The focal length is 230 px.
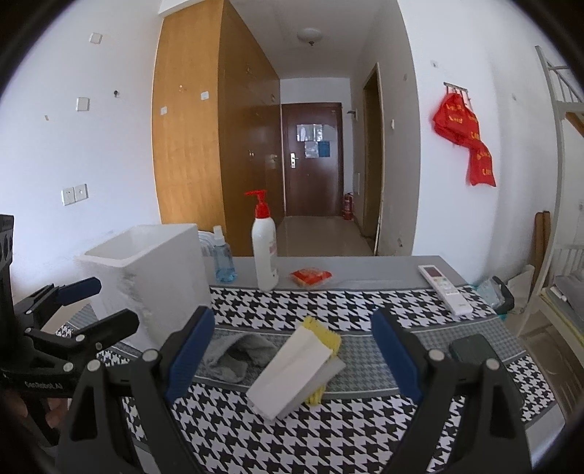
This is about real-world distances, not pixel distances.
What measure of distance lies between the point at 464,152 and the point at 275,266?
1.41m

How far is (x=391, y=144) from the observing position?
156.6 centimetres

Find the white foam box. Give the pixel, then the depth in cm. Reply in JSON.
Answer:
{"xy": [149, 269], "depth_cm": 24.4}

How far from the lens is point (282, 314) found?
378mm

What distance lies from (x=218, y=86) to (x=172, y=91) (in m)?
0.39

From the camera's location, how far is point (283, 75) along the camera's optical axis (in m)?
2.92

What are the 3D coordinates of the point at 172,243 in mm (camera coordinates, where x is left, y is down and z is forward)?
(174, -7, 292)

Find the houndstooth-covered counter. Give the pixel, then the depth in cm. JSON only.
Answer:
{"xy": [277, 306], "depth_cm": 40.1}

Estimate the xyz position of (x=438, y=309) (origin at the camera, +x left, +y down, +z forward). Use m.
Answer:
(-0.275, 0.115, 0.345)

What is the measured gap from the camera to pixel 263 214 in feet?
1.35

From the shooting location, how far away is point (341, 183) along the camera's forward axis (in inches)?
145.38

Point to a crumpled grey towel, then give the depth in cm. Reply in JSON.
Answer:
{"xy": [237, 356], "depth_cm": 28.1}

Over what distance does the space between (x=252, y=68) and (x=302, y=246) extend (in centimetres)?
212.2

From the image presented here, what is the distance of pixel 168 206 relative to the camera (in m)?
1.51

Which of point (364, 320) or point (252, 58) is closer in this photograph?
point (364, 320)

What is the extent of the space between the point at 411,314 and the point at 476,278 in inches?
61.90

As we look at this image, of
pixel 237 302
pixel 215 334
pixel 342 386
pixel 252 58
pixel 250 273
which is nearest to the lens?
pixel 342 386

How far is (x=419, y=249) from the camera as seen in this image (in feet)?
4.24

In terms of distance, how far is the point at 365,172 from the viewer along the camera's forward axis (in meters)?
2.62

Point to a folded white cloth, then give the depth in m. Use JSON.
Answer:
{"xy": [292, 375], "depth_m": 0.224}

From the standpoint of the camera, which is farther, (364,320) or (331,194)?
(331,194)
